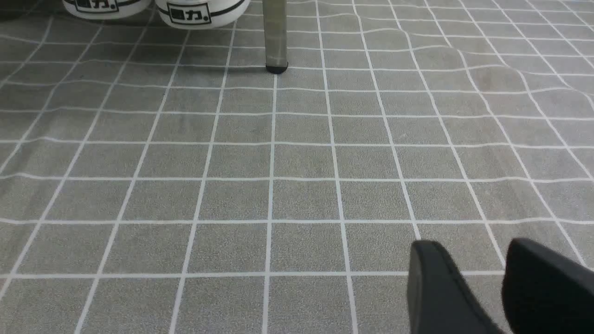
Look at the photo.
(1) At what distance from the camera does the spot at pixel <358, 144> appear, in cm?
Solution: About 33.4 cm.
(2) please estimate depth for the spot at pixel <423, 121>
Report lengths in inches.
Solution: About 14.1 in.
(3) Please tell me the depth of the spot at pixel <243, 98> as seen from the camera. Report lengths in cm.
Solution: About 37.3 cm.
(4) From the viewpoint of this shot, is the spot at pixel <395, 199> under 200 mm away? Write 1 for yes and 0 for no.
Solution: 0
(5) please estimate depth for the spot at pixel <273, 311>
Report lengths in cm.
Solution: About 22.9 cm.
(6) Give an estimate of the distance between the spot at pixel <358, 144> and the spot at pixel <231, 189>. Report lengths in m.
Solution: About 0.108 m.
